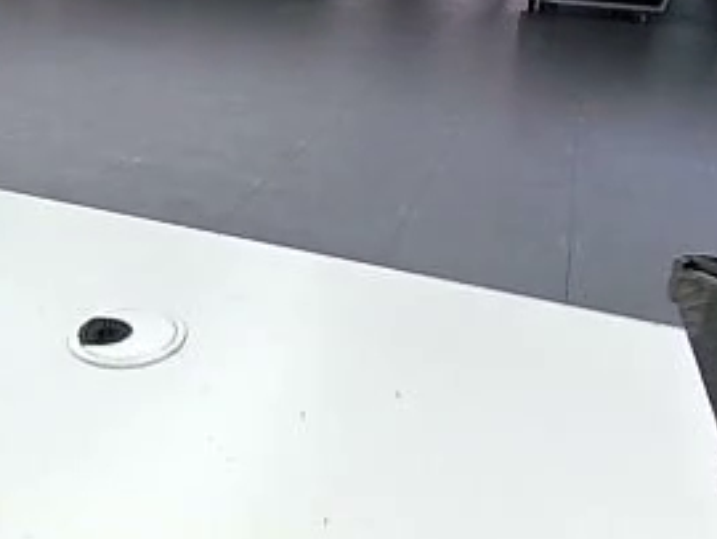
- Is it the point at x=505, y=381 or the point at x=365, y=280 that's farther from the camera?
= point at x=365, y=280
- Range to the point at x=354, y=359 (inches)? Roughly is fine. Leave out the unit.
= 17
- From where the camera sits, does the point at x=561, y=338 lie nearer than the point at x=128, y=452? Answer yes or no.
= no
- The point at x=386, y=402: less than 10 inches from camera? Answer yes or no.
= no
- Depth to the point at x=375, y=537, please. [inches] Roughly is fine. Leave out the unit.
= 12
